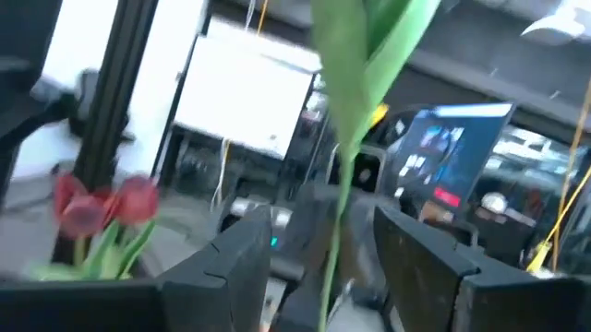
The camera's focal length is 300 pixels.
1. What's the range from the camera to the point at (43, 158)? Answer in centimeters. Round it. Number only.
265
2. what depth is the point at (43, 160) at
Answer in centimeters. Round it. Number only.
267
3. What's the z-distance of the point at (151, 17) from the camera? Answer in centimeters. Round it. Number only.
41
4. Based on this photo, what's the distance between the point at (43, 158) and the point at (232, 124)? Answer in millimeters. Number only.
1690
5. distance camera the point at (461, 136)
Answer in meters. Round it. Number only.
0.87
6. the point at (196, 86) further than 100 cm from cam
Yep
